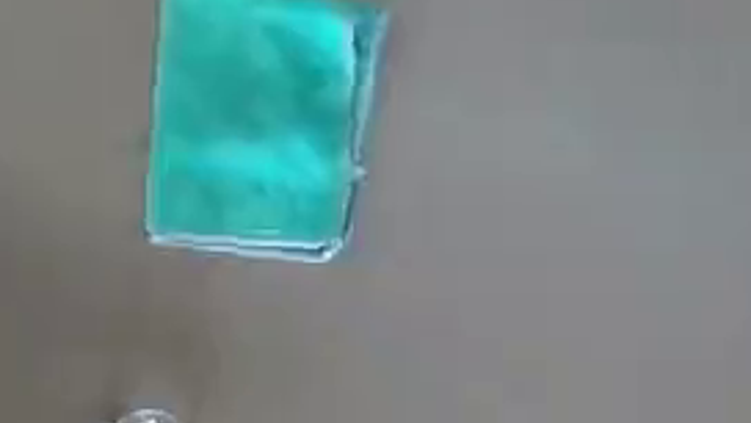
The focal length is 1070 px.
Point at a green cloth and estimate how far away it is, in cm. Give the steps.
Position in the image: (266, 56)
Endpoints: (155, 101), (363, 125)
Apparent span = sqrt((363 - 155)**2 + (125 - 101)**2) = 209 px
True span ~ 11.3 cm
Depth = focal length * true span / apparent span = 1070 * 11.3 / 209 = 57.9 cm
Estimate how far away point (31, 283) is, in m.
0.609
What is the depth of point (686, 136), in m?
0.563
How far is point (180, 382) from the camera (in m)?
0.605
